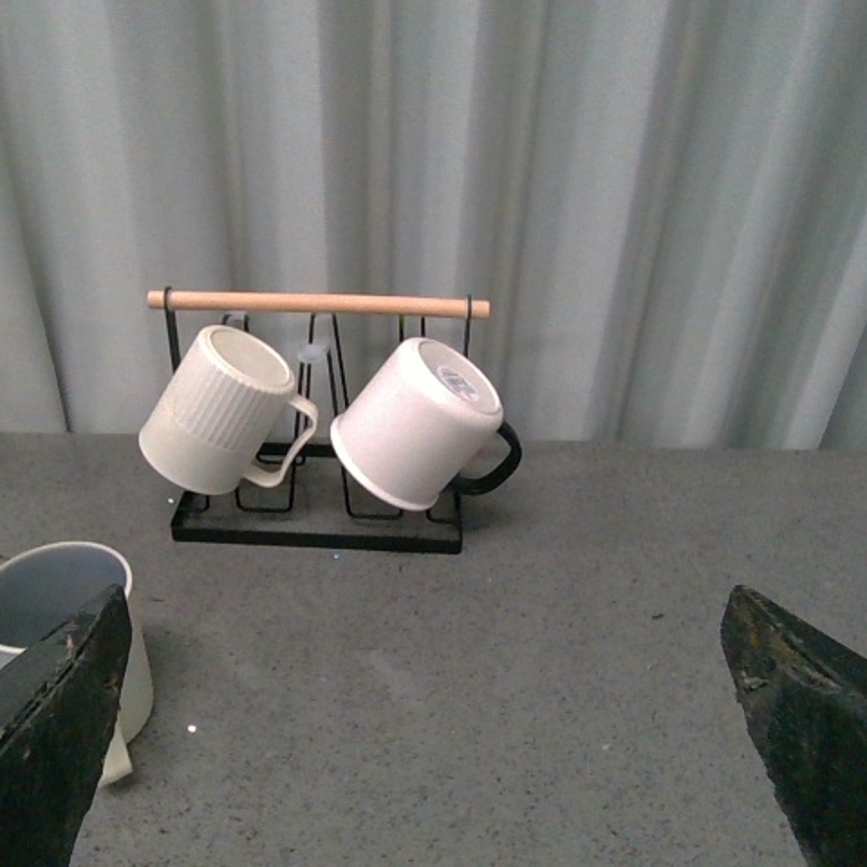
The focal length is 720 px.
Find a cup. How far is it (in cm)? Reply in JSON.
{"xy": [230, 389], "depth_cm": 47.2}
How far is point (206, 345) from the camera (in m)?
0.479
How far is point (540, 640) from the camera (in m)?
0.473
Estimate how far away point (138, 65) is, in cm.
53.7
